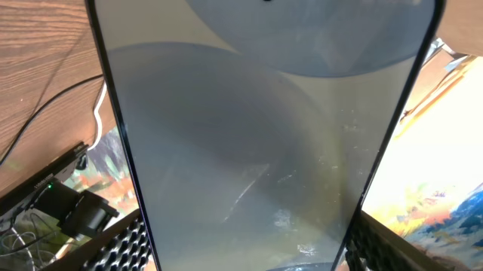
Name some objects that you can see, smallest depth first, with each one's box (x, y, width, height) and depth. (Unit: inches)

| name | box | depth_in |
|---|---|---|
| white cable | [88, 81, 18, 70] | 21.9 |
| colorful painting | [363, 58, 120, 213] | 43.0 |

